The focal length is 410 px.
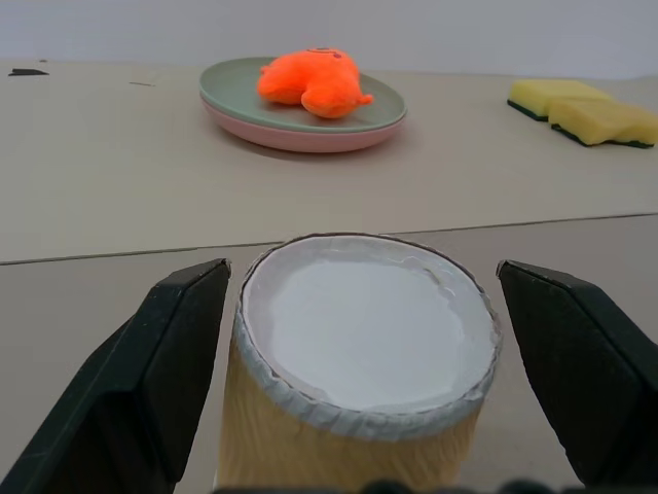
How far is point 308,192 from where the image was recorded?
0.931 ft

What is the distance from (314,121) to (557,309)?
1.005ft

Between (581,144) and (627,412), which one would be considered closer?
(627,412)

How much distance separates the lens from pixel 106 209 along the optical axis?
0.243 m

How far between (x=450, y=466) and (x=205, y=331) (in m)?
0.056

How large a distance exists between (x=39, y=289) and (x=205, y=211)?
97 millimetres

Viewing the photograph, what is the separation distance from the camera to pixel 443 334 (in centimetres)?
8.3

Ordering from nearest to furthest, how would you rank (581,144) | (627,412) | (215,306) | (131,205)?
(627,412) < (215,306) < (131,205) < (581,144)

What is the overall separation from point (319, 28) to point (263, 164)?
1.102 ft

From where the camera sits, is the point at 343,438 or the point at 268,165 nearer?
the point at 343,438

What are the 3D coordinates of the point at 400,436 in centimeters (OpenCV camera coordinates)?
(1.1, 2.9, 6.3)

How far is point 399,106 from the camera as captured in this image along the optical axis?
1.252 feet

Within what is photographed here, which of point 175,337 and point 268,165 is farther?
point 268,165

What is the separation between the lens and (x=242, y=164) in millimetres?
309

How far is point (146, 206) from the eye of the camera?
0.249 m

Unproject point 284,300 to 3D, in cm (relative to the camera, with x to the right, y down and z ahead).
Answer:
(-0.9, 1.0, 8.1)

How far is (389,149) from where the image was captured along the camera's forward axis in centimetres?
35.9

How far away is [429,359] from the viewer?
77 mm

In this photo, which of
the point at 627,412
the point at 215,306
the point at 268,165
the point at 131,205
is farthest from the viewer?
the point at 268,165

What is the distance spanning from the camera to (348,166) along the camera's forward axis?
323mm

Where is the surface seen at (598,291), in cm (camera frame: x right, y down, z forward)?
(4.9, 0.8, 7.4)

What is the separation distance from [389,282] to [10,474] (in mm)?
72

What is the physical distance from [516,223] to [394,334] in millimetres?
235
